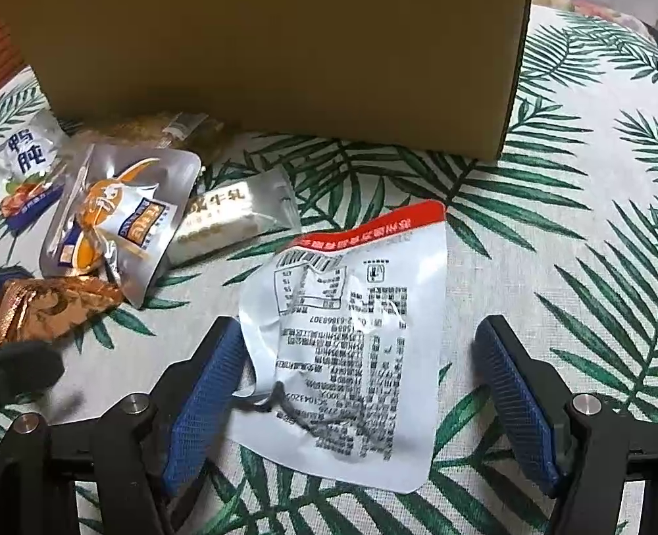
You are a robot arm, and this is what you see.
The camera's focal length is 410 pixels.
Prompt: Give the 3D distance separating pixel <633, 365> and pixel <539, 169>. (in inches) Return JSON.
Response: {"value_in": 4}

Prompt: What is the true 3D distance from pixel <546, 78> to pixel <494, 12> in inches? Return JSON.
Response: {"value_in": 5}

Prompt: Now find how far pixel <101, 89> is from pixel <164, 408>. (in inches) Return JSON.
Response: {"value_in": 8}

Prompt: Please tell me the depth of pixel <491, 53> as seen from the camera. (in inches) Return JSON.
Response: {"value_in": 5}

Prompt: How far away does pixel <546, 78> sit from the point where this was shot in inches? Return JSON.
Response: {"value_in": 8}

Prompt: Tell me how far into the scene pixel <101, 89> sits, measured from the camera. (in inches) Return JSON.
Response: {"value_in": 8}

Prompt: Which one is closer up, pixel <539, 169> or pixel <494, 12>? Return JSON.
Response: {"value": "pixel <494, 12>"}

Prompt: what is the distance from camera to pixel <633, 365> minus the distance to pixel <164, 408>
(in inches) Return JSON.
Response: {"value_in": 1}

